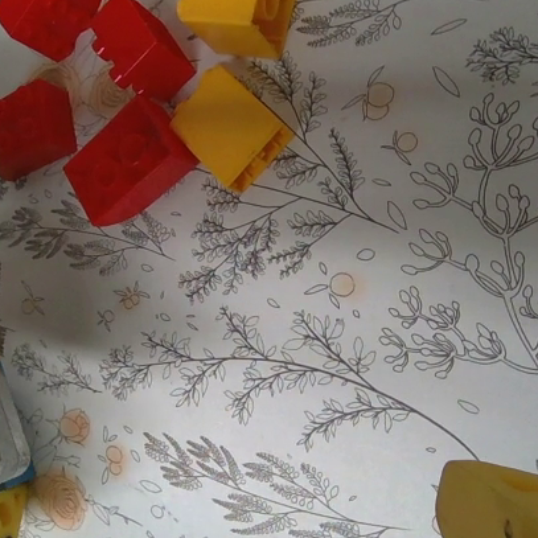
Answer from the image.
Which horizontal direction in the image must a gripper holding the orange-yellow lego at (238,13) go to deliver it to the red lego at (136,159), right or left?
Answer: left
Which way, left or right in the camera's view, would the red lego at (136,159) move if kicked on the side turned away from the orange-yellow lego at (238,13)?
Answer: right
